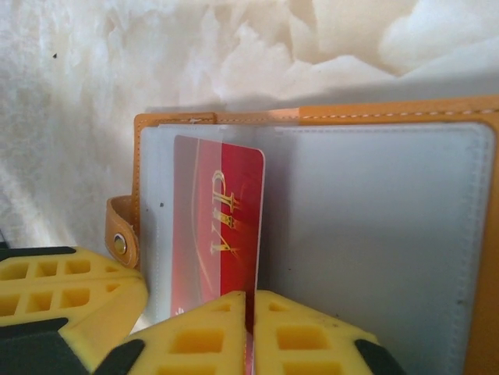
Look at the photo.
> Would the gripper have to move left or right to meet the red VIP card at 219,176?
left
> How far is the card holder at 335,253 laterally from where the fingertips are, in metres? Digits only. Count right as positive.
+0.025
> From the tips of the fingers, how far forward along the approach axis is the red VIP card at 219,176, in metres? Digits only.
0.025
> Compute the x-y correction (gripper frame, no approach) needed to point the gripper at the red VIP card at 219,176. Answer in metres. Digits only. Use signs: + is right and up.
-0.011, +0.032
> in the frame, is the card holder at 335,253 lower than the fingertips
no
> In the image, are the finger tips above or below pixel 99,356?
above
